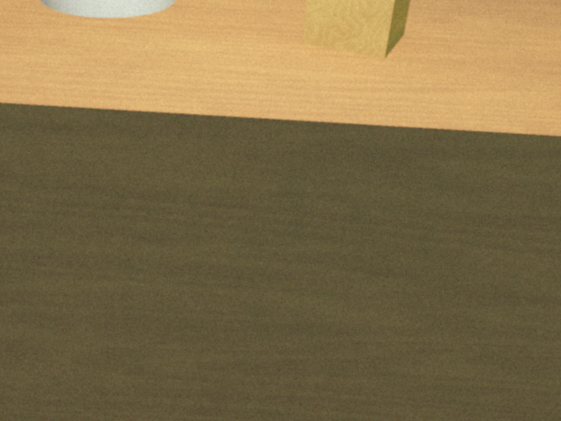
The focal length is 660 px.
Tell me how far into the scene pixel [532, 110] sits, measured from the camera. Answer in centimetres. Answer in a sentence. The camera is 25.2cm from pixel [532, 110].
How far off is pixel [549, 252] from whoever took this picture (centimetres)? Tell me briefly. Roughly 26.3cm from the viewpoint.
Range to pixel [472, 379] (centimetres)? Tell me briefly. Roughly 30.3cm from the viewpoint.
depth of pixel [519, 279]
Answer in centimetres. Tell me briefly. Approximately 27.1cm.
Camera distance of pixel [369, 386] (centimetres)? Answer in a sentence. I'd estimate 30.5cm.
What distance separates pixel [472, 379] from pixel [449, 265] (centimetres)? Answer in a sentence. My estimate is 6.9cm.
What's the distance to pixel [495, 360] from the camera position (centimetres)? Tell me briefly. Estimated at 29.6cm.
